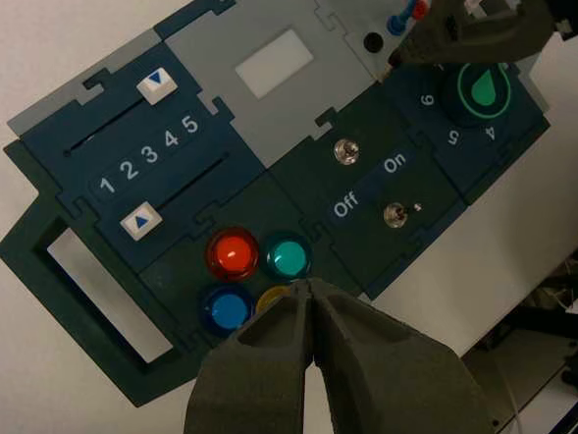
At what distance from the camera does the spot at pixel (461, 151) appear?
Answer:
Depth: 300 mm.
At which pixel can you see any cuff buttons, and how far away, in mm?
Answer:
I can't tell, because I don't see any cuff buttons.
Depth-wise, which is further back, the spot at pixel (495, 369) or the spot at pixel (55, 120)?
Answer:
the spot at pixel (495, 369)
What's the distance from my viewpoint to the buttons at (232, 253)?
Answer:
Its depth is about 244 mm.
